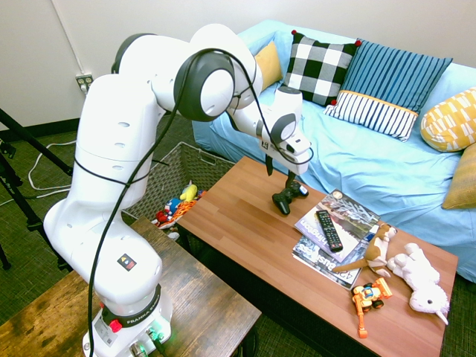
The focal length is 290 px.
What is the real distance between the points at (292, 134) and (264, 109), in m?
0.137
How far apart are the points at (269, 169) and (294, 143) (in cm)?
19.8
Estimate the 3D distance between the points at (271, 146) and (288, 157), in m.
0.079
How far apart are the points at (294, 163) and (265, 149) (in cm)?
13.4
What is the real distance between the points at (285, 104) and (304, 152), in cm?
17.5
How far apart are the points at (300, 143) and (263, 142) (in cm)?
15.5
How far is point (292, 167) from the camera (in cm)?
92.9
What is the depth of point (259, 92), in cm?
60.5
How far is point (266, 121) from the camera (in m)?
0.775
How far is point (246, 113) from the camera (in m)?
0.807
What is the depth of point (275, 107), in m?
0.788
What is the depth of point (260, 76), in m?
0.587
